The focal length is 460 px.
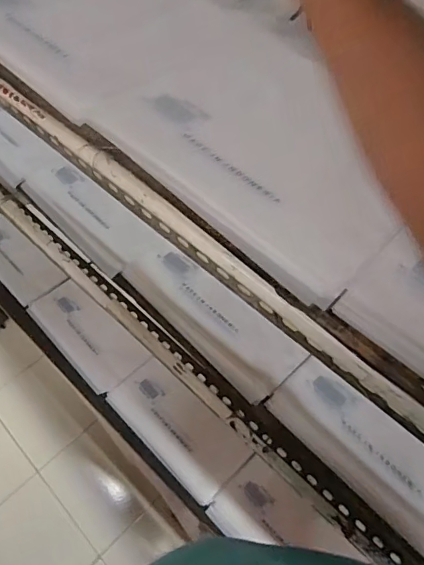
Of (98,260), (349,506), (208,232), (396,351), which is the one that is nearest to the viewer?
(396,351)

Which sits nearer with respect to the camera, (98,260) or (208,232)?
(208,232)

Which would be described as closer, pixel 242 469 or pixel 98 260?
pixel 98 260

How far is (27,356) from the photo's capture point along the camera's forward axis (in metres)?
1.47

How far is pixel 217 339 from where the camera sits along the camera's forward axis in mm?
726

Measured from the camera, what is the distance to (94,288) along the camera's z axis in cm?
76.1

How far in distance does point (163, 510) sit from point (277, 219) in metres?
1.13

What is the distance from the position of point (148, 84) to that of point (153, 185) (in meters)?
0.15

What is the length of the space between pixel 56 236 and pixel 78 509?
35.33 inches

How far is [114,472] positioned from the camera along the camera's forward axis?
4.403 ft

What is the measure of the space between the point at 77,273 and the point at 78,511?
0.88m

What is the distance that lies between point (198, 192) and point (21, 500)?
4.059 feet

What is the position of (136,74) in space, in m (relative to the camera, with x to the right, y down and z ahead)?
(-0.087, -0.235, 0.510)

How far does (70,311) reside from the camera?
111.2 centimetres

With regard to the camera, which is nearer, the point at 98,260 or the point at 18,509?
the point at 98,260

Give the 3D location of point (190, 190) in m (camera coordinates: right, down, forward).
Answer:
(-0.021, -0.087, 0.429)

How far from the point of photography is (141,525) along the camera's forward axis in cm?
130.1

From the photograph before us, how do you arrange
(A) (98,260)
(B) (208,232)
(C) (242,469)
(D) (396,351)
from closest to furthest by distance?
(D) (396,351), (B) (208,232), (A) (98,260), (C) (242,469)

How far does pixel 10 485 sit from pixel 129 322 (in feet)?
2.94

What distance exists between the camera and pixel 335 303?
15.12 inches

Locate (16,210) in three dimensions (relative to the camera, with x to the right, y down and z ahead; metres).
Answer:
(-0.372, -0.136, 0.836)

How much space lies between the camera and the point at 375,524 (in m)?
0.61

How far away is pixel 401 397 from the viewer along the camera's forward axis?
1.145 feet
